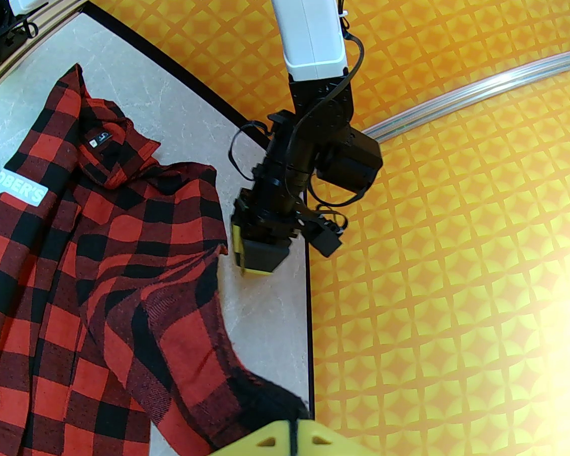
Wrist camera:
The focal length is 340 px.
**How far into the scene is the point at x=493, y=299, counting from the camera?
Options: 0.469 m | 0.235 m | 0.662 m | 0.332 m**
0.469 m

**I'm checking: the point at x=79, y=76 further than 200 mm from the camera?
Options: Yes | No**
Yes

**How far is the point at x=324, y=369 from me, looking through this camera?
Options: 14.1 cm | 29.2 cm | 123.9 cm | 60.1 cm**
60.1 cm

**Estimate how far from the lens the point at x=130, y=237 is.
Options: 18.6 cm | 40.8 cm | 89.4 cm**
40.8 cm

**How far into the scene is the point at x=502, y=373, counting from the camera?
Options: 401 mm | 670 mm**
401 mm

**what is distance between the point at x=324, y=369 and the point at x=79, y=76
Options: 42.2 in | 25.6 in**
25.6 in

